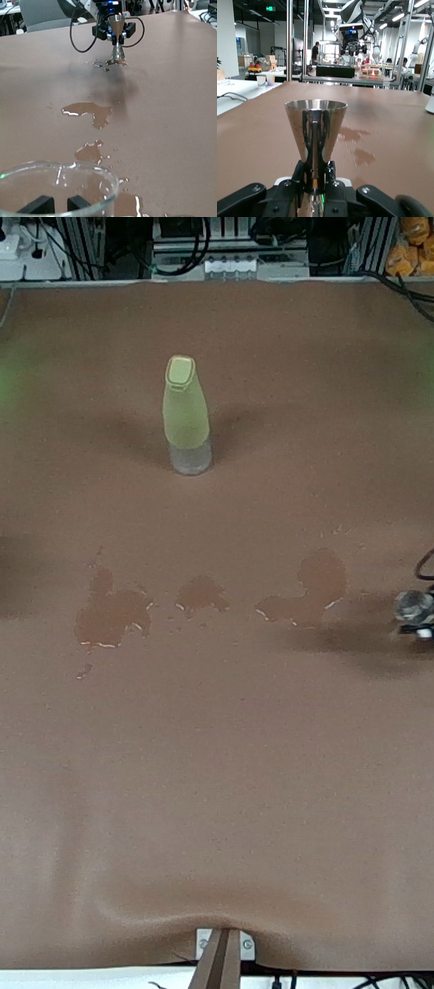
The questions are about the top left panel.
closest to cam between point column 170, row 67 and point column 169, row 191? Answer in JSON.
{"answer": "point column 169, row 191"}
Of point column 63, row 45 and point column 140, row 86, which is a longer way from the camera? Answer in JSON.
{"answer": "point column 63, row 45"}
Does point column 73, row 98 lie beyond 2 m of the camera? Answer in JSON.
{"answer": false}
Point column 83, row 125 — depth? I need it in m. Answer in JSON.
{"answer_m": 0.717}
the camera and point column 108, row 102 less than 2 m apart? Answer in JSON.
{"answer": true}
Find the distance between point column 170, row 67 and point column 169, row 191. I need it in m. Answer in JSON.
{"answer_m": 0.556}
